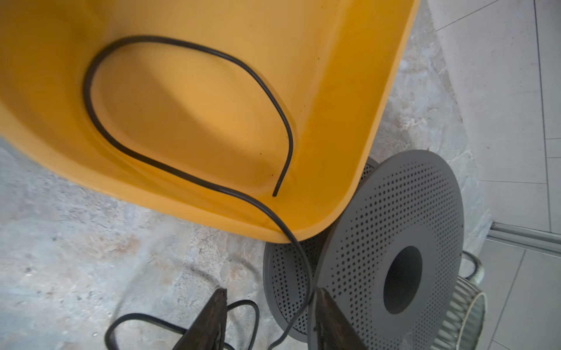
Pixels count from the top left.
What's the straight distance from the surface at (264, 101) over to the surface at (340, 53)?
Approx. 7.6 cm.

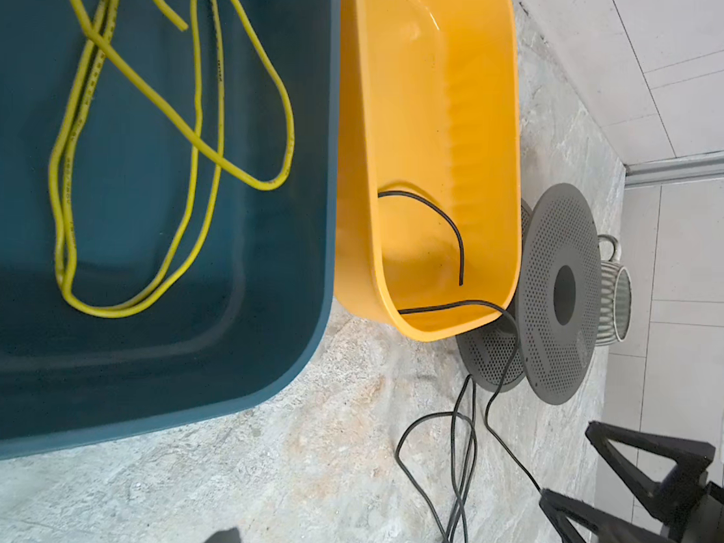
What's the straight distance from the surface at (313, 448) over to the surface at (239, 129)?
Approx. 18.5 cm.

